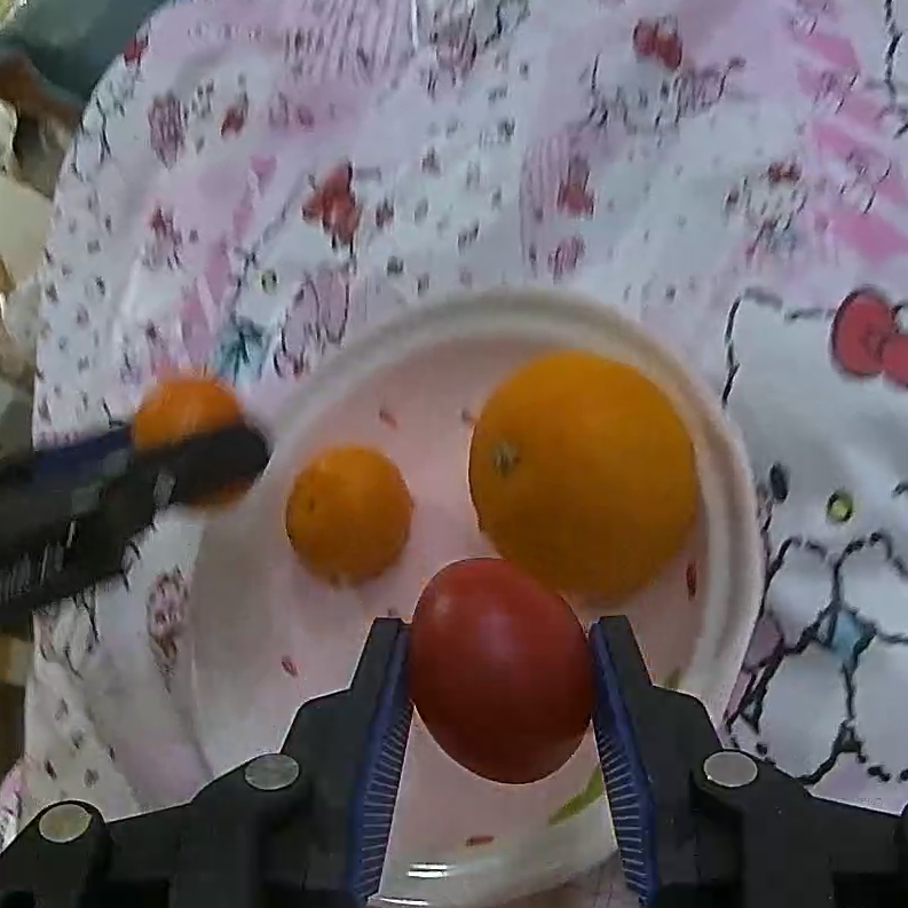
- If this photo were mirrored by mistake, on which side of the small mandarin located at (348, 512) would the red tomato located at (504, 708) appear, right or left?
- Left
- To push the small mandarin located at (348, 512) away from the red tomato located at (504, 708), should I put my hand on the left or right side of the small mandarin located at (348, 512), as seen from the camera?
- Right
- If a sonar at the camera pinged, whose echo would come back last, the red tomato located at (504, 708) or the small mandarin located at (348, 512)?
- The small mandarin
